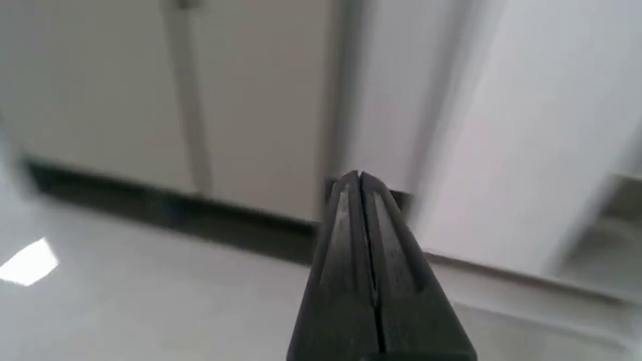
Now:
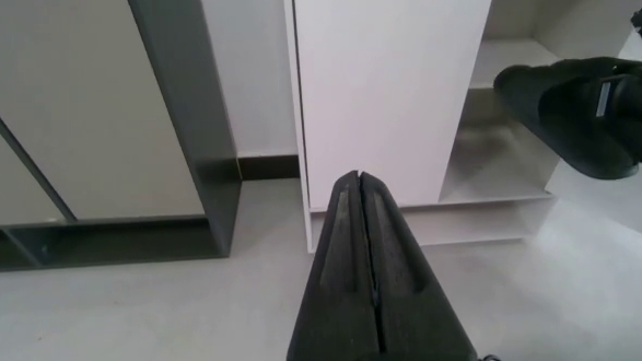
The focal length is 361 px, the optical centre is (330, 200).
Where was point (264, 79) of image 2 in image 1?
[396, 116]
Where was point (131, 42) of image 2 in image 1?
[320, 64]
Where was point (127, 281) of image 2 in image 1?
[227, 262]
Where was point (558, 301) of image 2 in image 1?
out of view
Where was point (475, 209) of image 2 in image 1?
[575, 295]
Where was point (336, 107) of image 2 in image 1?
[477, 161]
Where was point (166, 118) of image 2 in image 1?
[320, 132]
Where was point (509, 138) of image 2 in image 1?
[631, 232]
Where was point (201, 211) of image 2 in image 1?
[311, 219]
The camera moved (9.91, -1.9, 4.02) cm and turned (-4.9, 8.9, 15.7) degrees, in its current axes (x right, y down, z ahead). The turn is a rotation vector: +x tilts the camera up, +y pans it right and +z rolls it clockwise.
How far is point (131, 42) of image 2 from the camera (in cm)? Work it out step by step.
Match in image 1: (320, 64)
Lens distortion: small
With the camera's turn undone = (320, 64) rotated by (4.9, -8.9, -15.7) degrees = (219, 40)
Shift in x = 219 - 131 = 88 px
Pixels from centre = 219 - 330 = -111 px
Depth = (focal length * move right - pixels from centre * move ahead) / shift = (361 * 9.91 - (-111) * 4.02) / 88 = (3577.51 - (-446.22)) / 88 = 4023.73 / 88 = 45.7 cm
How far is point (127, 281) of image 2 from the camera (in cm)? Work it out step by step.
Match in image 1: (227, 262)
Lens distortion: small
With the camera's turn undone = (227, 262) rotated by (4.9, -8.9, -15.7) degrees = (184, 268)
Shift in x = 184 - 127 = 57 px
Pixels from centre = 184 - 330 = -146 px
Depth = (focal length * move right - pixels from centre * move ahead) / shift = (361 * 9.91 - (-146) * 4.02) / 57 = (3577.51 - (-586.92)) / 57 = 4164.43 / 57 = 73.1 cm
